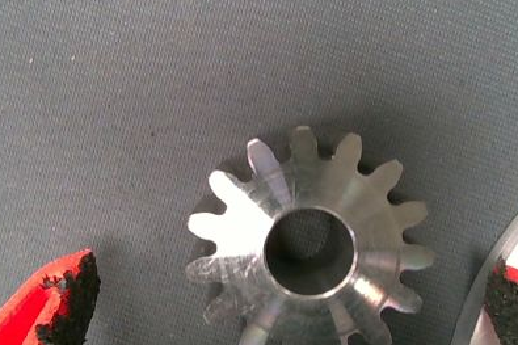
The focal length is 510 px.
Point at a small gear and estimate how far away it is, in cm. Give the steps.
Location: (308, 290)
Edges: (257, 139), (349, 336)
Span in the image = √((349 − 257)² + (336 − 139)²) = 217 px
True span ≈ 3.6 cm
Depth = focal length × true span ÷ span in the image = 510 × 3.6 ÷ 217 = 8.5 cm
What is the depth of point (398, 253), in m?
0.085
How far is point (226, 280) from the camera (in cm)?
8.6
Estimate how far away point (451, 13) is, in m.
0.108
